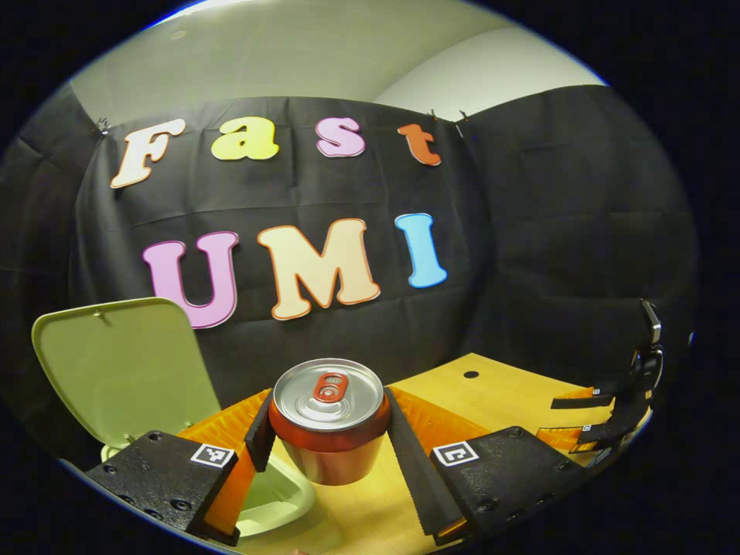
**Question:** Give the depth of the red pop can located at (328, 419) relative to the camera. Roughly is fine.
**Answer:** The red pop can located at (328, 419) sits about 9 cm away.

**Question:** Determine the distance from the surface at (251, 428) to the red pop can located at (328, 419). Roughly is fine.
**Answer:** Just about 3 cm.

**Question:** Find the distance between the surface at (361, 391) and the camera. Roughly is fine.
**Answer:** 10 cm.

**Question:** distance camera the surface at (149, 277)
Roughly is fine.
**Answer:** Around 45 cm.

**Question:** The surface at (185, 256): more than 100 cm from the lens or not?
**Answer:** no

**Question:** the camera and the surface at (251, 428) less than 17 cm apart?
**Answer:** yes

